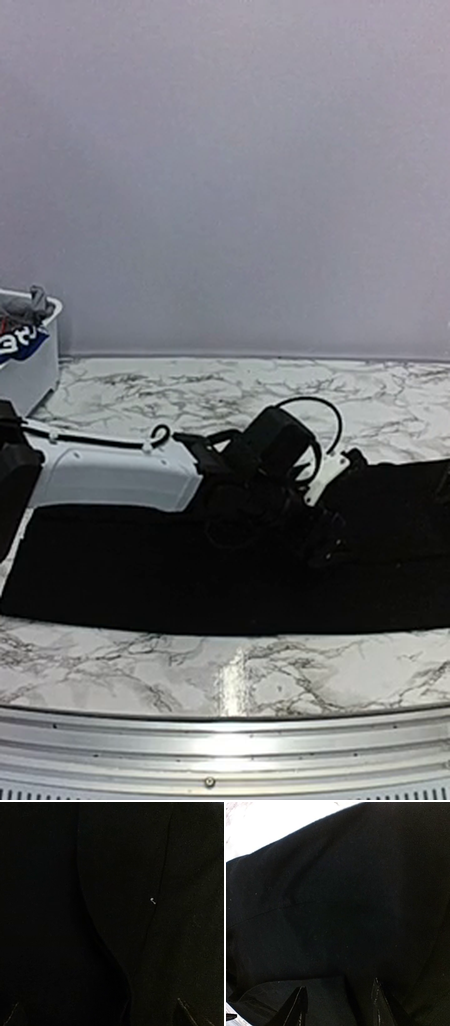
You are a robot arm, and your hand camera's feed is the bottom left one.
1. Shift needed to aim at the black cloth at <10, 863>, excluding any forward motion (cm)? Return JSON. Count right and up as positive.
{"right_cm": -5.4, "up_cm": 4.9}
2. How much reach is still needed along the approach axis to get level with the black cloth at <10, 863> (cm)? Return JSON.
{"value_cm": 6.7}
